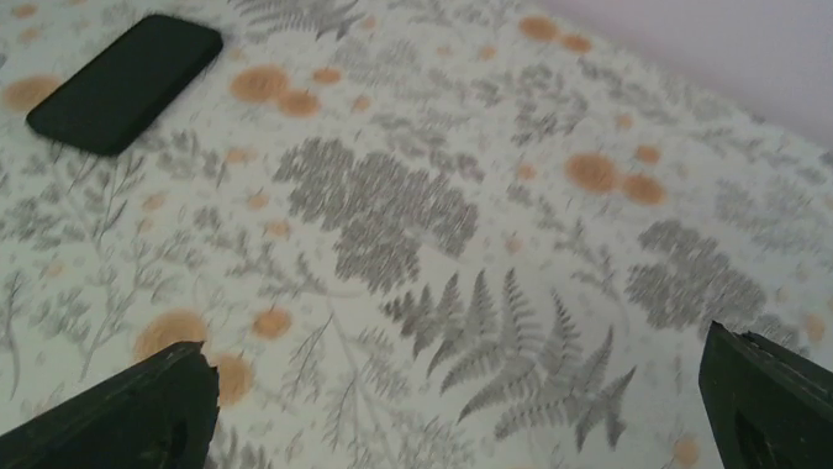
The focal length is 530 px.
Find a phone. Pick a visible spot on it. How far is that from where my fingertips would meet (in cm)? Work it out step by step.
Where the fingertips would meet: at (469, 368), depth ~ 9.5 cm
Phone: at (95, 114), depth ~ 39.1 cm
Forward = object depth - fingertip depth = 39.1 - 9.5 = 29.6 cm
Right of the fingertips ~ -27.2 cm
Down from the fingertips ~ -8.3 cm
Straight-line distance = sqrt(forward**2 + right**2 + down**2) = sqrt(29.6**2 + (-27.2)**2 + (-8.3)**2) = 41.0 cm
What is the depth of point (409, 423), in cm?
28.8
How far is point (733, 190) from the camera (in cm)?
41.2
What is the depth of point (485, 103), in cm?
44.9
